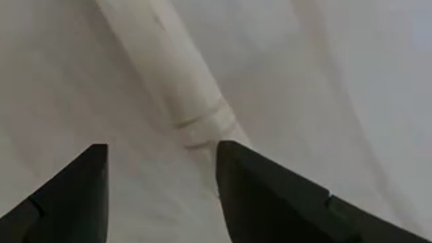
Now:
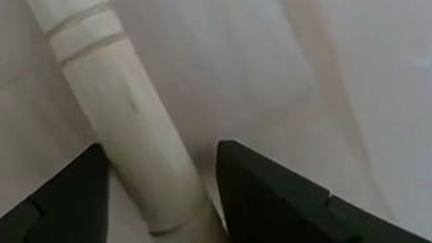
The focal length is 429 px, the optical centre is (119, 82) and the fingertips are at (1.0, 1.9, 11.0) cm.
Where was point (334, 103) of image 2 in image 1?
[318, 45]
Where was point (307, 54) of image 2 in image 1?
[292, 2]
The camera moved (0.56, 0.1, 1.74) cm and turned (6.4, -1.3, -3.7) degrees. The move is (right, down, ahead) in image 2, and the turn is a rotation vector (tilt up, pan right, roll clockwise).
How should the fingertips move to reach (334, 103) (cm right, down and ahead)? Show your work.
In image 1: (318, 45)
Lens distortion: small
Without the rotation = (318, 45) rotated by (-6.4, 1.3, 3.7) degrees = (330, 106)
Parallax in x = 330 − 334 = -4 px, too small to triangulate
Estimated depth ≈ 11.7 cm
Right of the camera = (x − centre x) × depth ÷ focal length = (334 − 119) × 11.7 ÷ 429 = 5.9 cm
Down from the camera = (y − centre y) × depth ÷ focal length = (103 − 82) × 11.7 ÷ 429 = 0.6 cm
Offset = (right, down, depth) − fingertips = (5.9, 0.6, 11.7) − (1.0, 1.9, 11.0) = (4.9, -1.3, 0.7) cm
Between the fingers? maybe
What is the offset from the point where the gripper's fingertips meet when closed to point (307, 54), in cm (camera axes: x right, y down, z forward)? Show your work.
In image 1: (292, 2)
Lens distortion: small
Without the rotation = (292, 2) rotated by (-6.4, 1.3, 3.7) degrees = (304, 62)
Parallax in y = 62 − 54 = 8 px, too small to triangulate
Estimated depth ≈ 11.5 cm
Right of the camera = (x − centre x) × depth ÷ focal length = (307 − 119) × 11.5 ÷ 429 = 5.0 cm
Down from the camera = (y − centre y) × depth ÷ focal length = (54 − 82) × 11.5 ÷ 429 = -0.8 cm
Offset = (right, down, depth) − fingertips = (5.0, -0.8, 11.5) − (1.0, 1.9, 11.0) = (4.0, -2.7, 0.5) cm
Between the fingers? no
